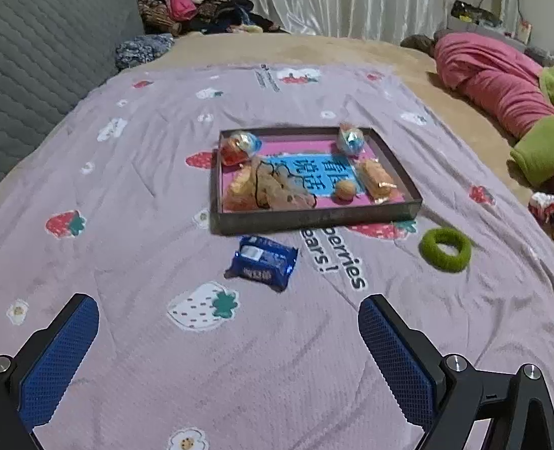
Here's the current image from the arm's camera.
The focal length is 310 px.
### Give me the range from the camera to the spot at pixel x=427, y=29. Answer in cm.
242.5 cm, roughly.

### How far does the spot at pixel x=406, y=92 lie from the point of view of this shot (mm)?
The camera is 819 mm from the spot at pixel x=406, y=92.

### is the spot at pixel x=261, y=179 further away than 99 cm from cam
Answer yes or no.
no

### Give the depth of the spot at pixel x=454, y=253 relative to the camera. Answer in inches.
Approximately 15.2 in.

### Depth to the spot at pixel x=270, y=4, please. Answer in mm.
Looks like 2043 mm.

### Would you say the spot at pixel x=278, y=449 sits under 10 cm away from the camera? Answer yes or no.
no

